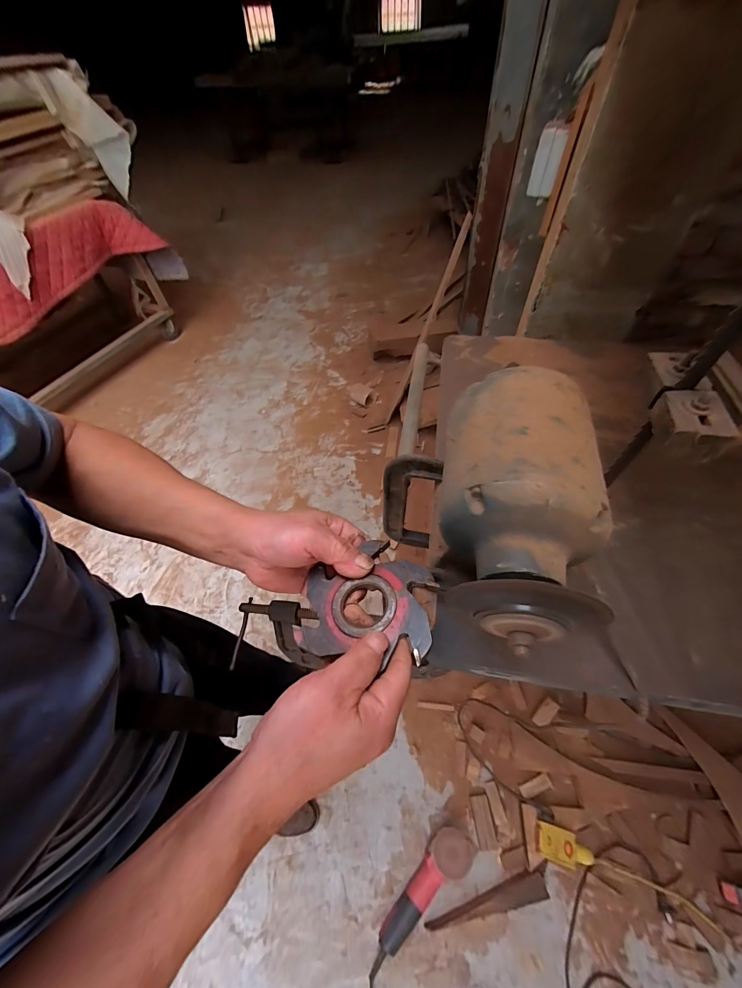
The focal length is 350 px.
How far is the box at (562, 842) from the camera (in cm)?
85.2
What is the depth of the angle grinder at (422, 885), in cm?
85.5
